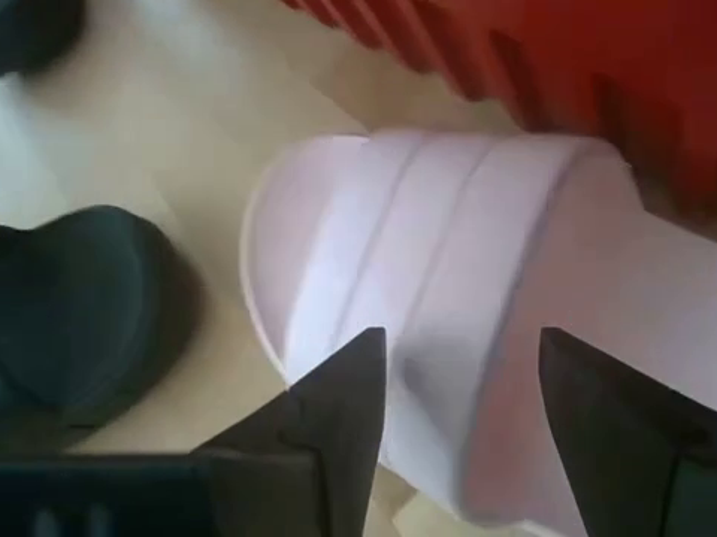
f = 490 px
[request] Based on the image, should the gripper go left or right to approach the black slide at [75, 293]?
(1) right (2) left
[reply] (2) left
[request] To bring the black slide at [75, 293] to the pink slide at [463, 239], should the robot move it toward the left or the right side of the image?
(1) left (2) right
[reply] (2) right
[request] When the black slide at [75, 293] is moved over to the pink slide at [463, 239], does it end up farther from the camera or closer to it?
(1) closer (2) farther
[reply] (1) closer
